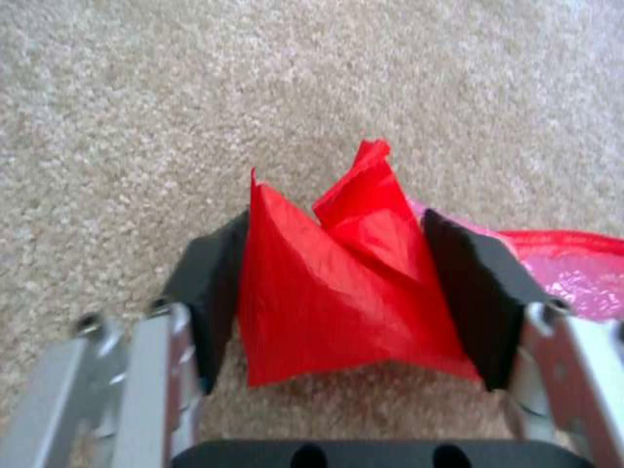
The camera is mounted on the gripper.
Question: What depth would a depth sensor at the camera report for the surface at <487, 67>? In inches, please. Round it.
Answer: 9

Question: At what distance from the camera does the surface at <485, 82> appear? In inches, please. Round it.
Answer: 8

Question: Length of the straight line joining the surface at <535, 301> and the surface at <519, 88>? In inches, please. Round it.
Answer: 8

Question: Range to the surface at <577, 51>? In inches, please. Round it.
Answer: 11

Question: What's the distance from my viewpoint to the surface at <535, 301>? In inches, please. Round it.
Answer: 3

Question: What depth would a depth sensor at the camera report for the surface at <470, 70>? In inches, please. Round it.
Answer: 9

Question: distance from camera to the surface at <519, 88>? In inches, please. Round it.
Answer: 9

